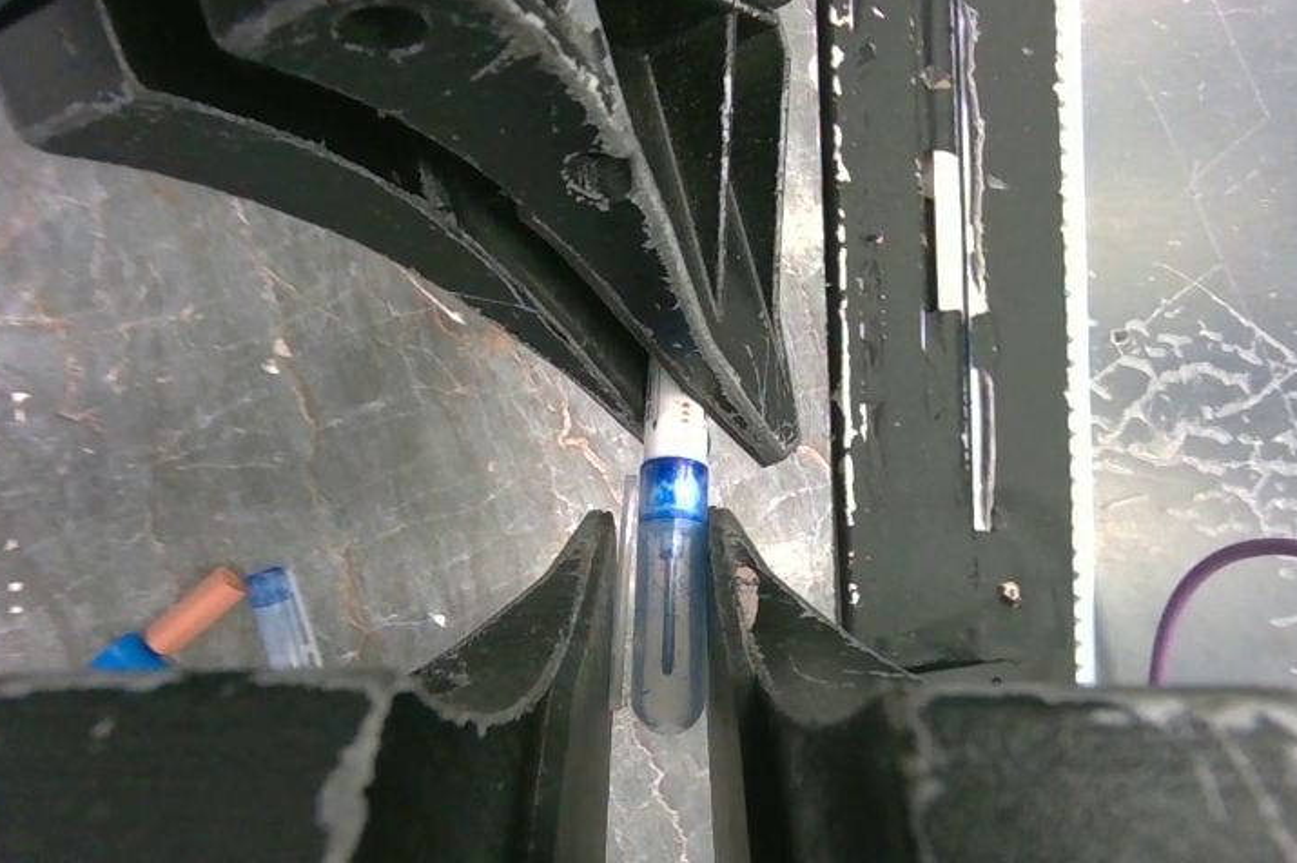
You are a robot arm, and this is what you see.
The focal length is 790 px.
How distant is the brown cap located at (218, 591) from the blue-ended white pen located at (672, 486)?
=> roughly 0.201 meters
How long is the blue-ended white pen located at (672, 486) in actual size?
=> It measures roughly 0.056 meters.
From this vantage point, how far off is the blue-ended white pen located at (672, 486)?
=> Its depth is about 0.129 meters.
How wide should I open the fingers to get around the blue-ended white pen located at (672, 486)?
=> Something like 0.011 meters.
